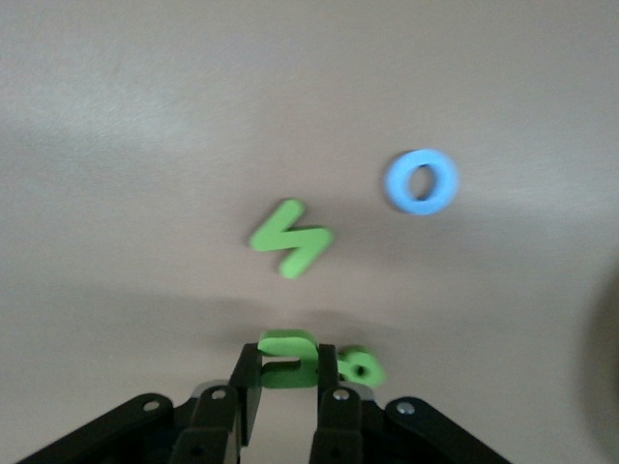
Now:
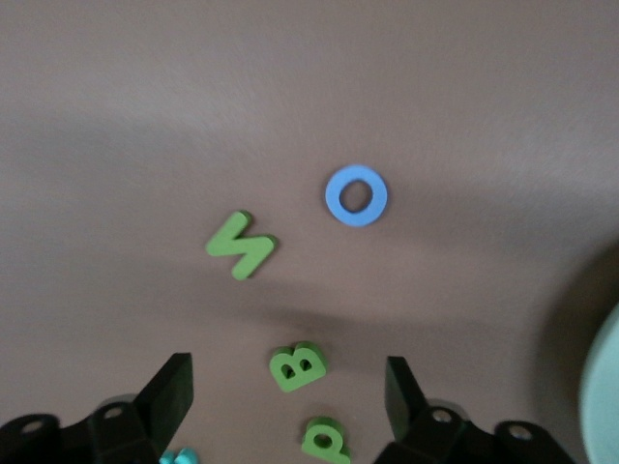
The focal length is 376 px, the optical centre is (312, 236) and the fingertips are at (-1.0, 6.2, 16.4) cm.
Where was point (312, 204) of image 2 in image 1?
[373, 191]
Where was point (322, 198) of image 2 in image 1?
[384, 185]
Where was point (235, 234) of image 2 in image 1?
[286, 225]
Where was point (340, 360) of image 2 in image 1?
[394, 363]
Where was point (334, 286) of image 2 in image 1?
[392, 282]
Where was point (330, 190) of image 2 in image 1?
[393, 176]
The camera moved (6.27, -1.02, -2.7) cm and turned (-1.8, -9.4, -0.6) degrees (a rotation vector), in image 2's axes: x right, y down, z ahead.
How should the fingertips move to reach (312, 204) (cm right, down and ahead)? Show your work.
Match in image 1: (373, 191)
Lens distortion: small
With the camera's turn undone = (373, 191) rotated by (1.8, 9.4, 0.6) degrees = (440, 178)
Disparity in x = 440 − 312 = 128 px
Pixels from centre = 440 − 312 = 128 px
Depth = (focal length × move right − pixels from centre × move ahead) ÷ disparity = (376 × 6.27 − 128 × (-2.7)) ÷ 128 = (2357.52 − (-345.6)) ÷ 128 = 2703.12 ÷ 128 = 21.1 cm
Right of the camera = (x − centre x) × depth ÷ focal length = (312 − 312) × 21.1 ÷ 376 = 0.0 cm
Down from the camera = (y − centre y) × depth ÷ focal length = (204 − 236) × 21.1 ÷ 376 = -1.8 cm
From the fingertips = (right, down, depth) − fingertips = (0.0, -1.8, 21.1) − (-1.0, 6.2, 16.4) = (1.0, -8.0, 4.7) cm
If I closed now, would that point be between the fingertips? no
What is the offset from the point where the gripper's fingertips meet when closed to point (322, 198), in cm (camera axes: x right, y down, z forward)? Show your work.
Match in image 1: (384, 185)
Lens distortion: small
With the camera's turn undone = (384, 185) rotated by (1.8, 9.4, 0.6) degrees = (452, 171)
Disparity in x = 452 − 322 = 130 px
Pixels from centre = 452 − 312 = 140 px
Depth = (focal length × move right − pixels from centre × move ahead) ÷ disparity = (376 × 6.27 − 140 × (-2.7)) ÷ 130 = (2357.52 − (-378)) ÷ 130 = 2735.52 ÷ 130 = 21.0 cm
Right of the camera = (x − centre x) × depth ÷ focal length = (322 − 312) × 21.0 ÷ 376 = 0.6 cm
Down from the camera = (y − centre y) × depth ÷ focal length = (198 − 236) × 21.0 ÷ 376 = -2.1 cm
From the fingertips = (right, down, depth) − fingertips = (0.6, -2.1, 21.0) − (-1.0, 6.2, 16.4) = (1.6, -8.3, 4.6) cm
If I closed now, would that point be between the fingertips? no
